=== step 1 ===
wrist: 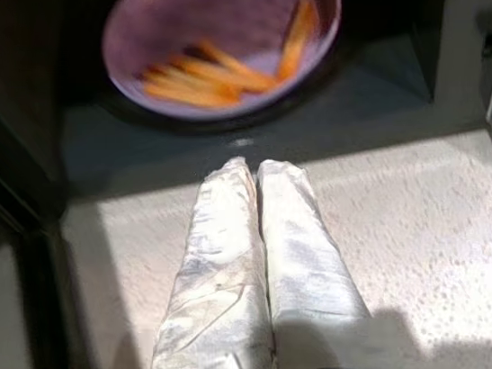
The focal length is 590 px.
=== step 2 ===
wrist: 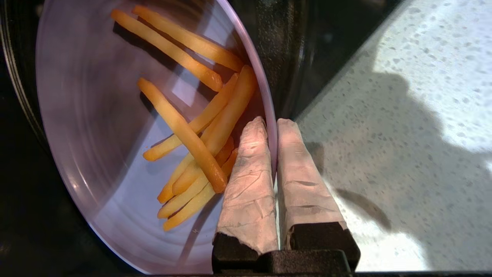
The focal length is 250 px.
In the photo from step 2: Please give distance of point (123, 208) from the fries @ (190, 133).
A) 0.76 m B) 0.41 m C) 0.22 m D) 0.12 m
D
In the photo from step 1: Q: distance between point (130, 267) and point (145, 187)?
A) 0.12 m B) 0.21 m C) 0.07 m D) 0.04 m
C
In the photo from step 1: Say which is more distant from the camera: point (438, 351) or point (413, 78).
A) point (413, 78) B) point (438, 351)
A
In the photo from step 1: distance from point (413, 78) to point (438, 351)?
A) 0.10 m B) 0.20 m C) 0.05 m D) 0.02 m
B
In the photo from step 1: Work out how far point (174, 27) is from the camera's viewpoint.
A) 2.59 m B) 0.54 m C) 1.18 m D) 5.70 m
B
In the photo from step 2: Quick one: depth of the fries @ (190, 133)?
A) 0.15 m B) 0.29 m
A
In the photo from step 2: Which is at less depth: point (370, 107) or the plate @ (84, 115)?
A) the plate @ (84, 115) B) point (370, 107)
B
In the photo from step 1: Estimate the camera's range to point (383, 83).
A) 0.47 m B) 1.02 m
A
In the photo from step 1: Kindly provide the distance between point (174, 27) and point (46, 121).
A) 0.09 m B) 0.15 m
B
